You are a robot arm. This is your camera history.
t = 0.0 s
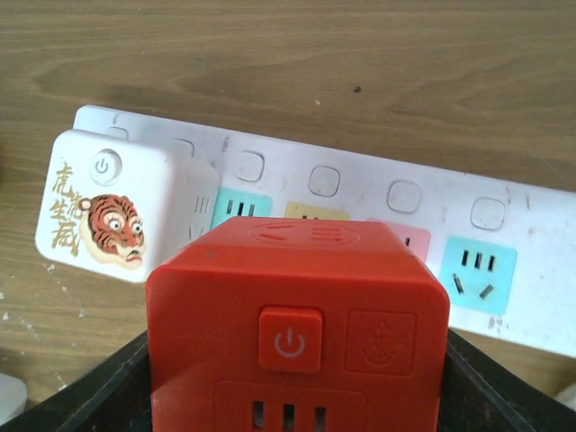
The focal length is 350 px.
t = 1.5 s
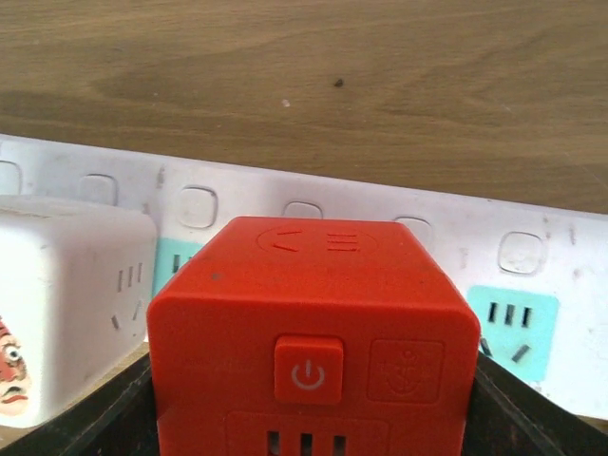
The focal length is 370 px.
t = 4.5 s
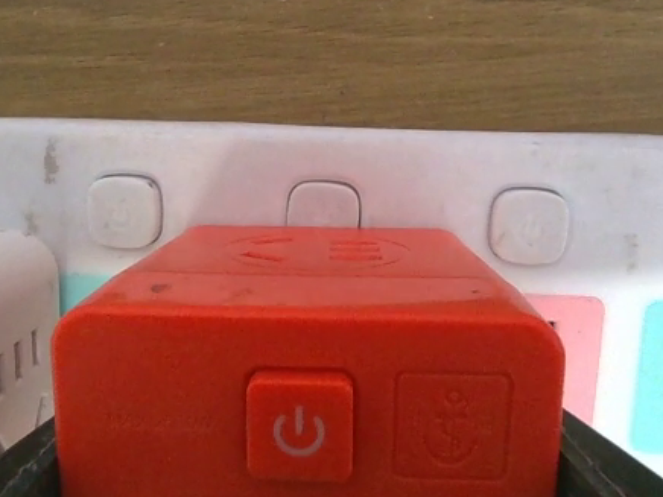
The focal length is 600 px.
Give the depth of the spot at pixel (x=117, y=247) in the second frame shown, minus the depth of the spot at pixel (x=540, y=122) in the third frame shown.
-3.1 cm

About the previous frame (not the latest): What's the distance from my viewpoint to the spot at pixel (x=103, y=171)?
14.8 cm

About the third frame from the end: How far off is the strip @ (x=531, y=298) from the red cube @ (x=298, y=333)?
15.8 cm

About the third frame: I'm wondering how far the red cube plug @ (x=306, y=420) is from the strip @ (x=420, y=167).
7.2 cm

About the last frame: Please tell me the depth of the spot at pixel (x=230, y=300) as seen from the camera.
7.0 cm

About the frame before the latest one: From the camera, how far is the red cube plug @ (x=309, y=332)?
6.5 cm

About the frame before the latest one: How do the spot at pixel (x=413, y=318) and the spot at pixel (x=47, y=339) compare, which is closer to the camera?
the spot at pixel (x=413, y=318)

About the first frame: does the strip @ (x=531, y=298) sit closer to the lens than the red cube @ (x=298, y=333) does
no

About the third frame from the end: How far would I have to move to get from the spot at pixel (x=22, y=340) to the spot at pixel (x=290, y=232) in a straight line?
25.4 cm

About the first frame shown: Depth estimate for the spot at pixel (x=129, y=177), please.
13.9 cm

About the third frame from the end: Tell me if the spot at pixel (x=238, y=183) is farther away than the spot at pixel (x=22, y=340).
no

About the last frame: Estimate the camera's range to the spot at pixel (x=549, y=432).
7.0 cm

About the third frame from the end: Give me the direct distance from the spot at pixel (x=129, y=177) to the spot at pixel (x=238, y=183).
6.5 cm

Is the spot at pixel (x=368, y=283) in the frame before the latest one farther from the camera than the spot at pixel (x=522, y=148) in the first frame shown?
no

